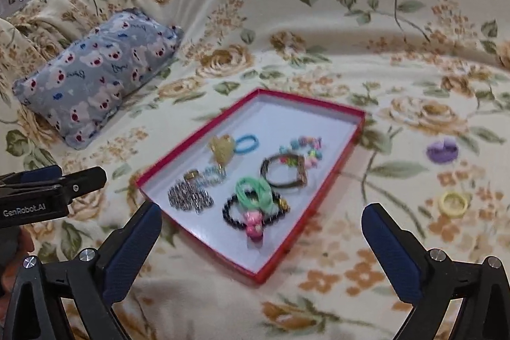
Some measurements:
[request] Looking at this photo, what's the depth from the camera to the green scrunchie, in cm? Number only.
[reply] 24.8
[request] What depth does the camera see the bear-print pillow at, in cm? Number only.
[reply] 52.5
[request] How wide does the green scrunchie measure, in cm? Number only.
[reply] 4.1
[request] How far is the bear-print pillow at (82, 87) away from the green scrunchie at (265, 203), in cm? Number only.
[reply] 60.4
